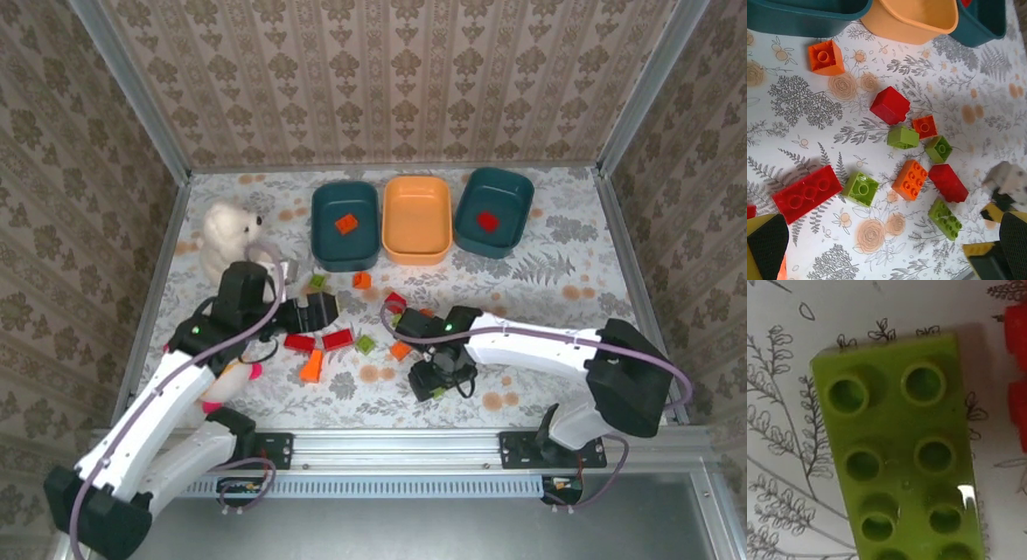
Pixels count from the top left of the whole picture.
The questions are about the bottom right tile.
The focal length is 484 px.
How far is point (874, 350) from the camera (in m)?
0.099
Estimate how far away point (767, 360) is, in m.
0.111
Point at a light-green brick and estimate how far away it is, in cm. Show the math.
Position in the image: (903, 469)
Endpoints: (839, 479), (971, 457)
Size in pixels = √((971 − 839)² + (479 − 457)²) = 134 px
Actual size ≈ 3.0 cm
Distance = focal length × actual size ÷ size in pixels = 484 × 3.0 ÷ 134 = 10.8 cm
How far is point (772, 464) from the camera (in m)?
0.122
